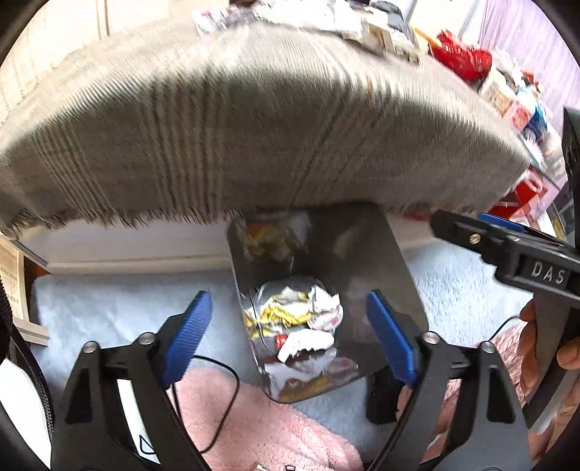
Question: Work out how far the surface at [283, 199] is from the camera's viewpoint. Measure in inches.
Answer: 9.1 inches

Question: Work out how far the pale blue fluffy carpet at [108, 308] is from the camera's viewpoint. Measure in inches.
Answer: 13.6 inches

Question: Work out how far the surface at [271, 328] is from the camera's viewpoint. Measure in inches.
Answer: 7.4 inches

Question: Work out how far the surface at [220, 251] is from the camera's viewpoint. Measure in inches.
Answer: 15.8 inches

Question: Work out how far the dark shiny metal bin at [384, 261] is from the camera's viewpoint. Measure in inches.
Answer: 9.5 inches

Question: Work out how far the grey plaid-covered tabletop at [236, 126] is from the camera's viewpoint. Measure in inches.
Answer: 5.4 inches

